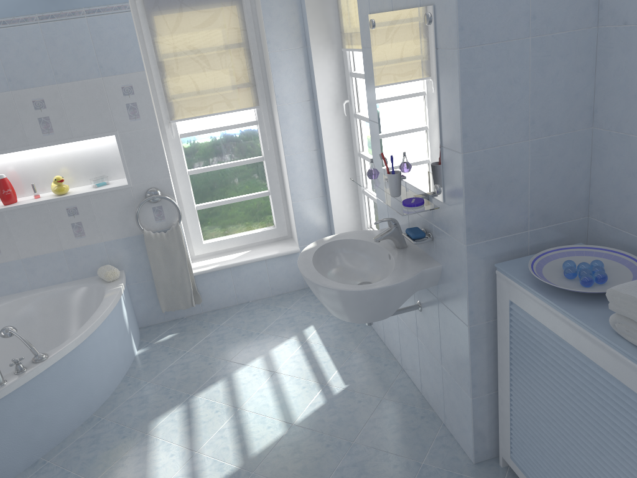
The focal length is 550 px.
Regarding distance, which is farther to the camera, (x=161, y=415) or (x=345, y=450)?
(x=161, y=415)

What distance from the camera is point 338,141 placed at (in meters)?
3.67

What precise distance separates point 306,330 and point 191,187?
127cm

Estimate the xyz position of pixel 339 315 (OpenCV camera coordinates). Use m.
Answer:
(0.09, 0.32, 2.28)

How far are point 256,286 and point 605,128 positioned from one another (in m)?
2.63

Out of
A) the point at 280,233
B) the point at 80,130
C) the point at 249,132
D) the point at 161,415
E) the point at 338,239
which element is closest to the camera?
the point at 338,239

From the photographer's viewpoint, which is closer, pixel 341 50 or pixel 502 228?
pixel 502 228

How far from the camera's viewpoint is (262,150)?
386 cm

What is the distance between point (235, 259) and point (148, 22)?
5.33 ft

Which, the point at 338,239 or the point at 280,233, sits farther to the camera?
the point at 280,233

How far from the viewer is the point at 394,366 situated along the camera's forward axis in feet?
9.96

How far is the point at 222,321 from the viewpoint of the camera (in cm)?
377

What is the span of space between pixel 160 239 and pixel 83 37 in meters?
1.28

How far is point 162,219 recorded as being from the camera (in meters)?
3.63

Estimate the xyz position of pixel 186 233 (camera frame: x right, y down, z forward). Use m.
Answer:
(-0.94, -0.04, 3.92)

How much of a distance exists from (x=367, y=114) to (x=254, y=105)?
2.77ft

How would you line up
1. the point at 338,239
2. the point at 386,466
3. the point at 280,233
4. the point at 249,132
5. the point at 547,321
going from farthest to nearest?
the point at 280,233 → the point at 249,132 → the point at 338,239 → the point at 386,466 → the point at 547,321

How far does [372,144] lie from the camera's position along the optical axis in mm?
2686

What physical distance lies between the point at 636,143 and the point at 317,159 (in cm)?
227

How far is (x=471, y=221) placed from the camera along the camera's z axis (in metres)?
1.93

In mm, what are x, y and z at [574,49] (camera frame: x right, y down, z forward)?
(845, -625, 1820)

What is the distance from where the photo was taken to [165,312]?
385cm

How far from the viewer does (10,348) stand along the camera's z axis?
3393 mm
